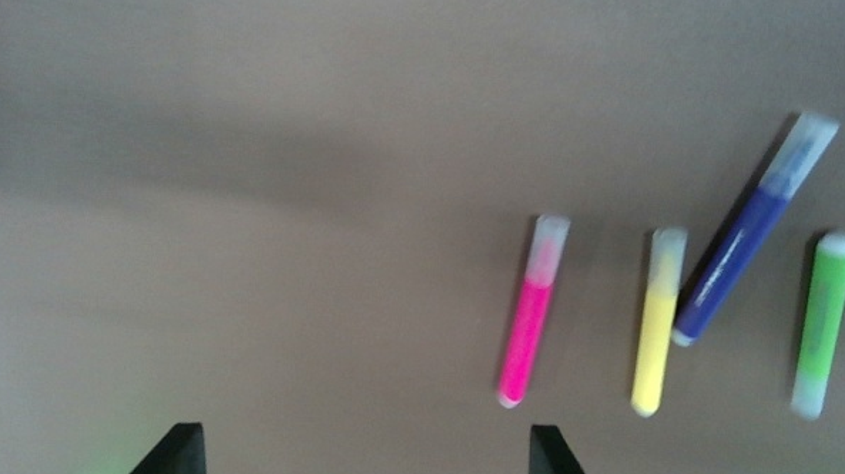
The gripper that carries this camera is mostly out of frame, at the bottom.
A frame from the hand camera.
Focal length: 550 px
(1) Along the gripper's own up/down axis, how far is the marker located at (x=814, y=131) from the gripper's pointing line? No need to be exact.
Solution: up 4 in
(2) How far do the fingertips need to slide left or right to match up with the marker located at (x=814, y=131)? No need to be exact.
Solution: right 7 in
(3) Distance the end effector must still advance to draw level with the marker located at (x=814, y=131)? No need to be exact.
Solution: approx. 3 in
